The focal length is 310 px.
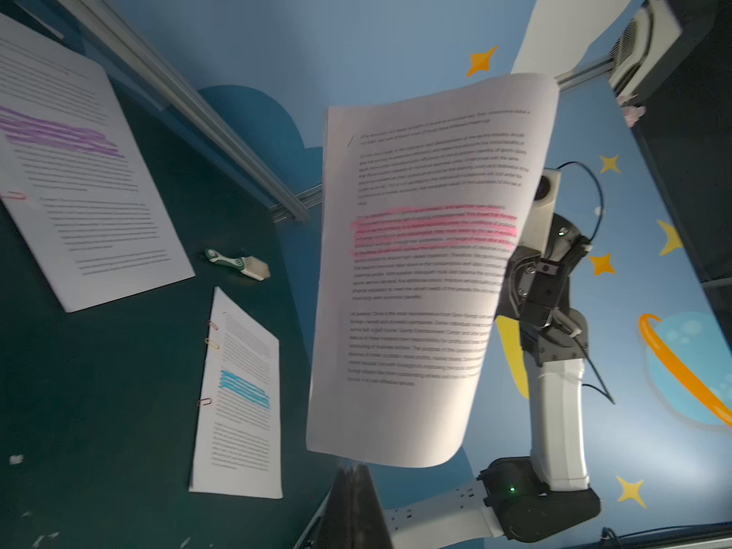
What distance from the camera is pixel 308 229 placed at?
88.5 cm

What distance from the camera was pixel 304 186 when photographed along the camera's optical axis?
0.879 m

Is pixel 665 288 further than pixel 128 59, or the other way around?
pixel 665 288

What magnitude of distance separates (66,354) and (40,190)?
0.156 m

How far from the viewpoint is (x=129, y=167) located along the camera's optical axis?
0.418 meters

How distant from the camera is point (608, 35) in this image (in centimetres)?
74.5

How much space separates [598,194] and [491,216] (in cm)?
80.5

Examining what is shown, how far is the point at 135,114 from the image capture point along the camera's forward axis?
1.525ft

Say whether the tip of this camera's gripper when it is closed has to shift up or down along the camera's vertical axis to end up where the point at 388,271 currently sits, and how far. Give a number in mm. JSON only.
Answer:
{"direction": "up", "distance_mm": 58}

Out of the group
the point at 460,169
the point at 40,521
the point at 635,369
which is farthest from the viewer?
the point at 635,369

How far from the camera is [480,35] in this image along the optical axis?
625mm

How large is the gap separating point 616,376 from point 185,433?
88.6 centimetres

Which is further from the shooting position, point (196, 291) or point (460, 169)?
point (196, 291)

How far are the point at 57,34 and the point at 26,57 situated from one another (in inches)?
2.89

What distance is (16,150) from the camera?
289mm

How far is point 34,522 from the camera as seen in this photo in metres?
0.206

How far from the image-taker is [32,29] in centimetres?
35.0

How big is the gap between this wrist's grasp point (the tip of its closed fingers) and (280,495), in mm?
527

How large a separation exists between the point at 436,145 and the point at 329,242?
8.4 cm

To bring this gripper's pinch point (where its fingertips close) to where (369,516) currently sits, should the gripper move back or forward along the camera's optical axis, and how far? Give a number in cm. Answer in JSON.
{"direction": "back", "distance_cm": 2.2}

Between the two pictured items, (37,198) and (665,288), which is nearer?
(37,198)

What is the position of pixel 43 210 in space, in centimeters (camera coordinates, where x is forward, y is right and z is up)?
(29.2, -31.6, 5.9)

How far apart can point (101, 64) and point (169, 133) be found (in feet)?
0.372

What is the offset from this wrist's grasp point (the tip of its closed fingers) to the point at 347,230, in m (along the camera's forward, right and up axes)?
(0.106, -0.008, 0.082)

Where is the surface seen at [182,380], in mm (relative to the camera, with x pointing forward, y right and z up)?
(384, -242, -131)

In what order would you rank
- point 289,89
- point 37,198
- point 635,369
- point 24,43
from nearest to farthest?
point 37,198, point 24,43, point 289,89, point 635,369

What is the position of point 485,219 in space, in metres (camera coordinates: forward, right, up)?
(0.174, 0.065, 0.027)
